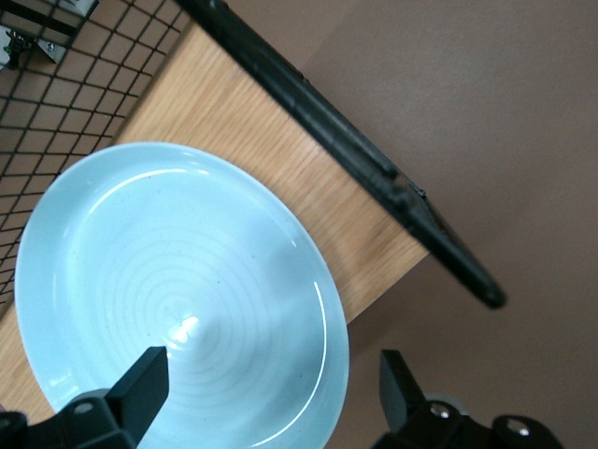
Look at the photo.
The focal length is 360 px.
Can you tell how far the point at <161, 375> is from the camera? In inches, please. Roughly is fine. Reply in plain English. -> Looking through the camera, the point at <161, 375> is about 6 in away.
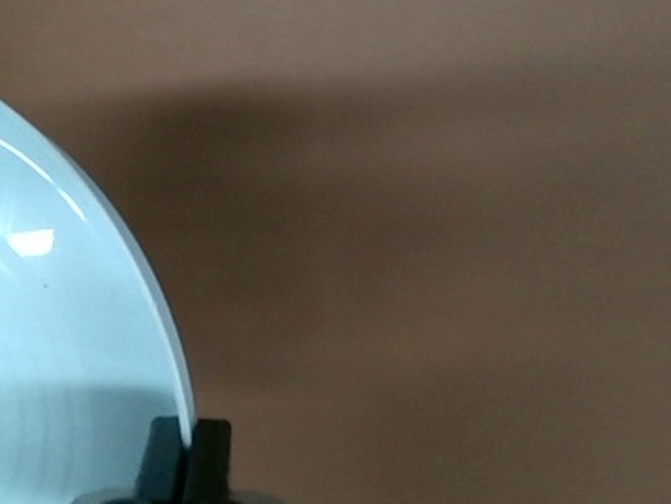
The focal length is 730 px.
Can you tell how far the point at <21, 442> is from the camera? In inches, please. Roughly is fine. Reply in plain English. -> Looking through the camera, the point at <21, 442> is about 7 in away.
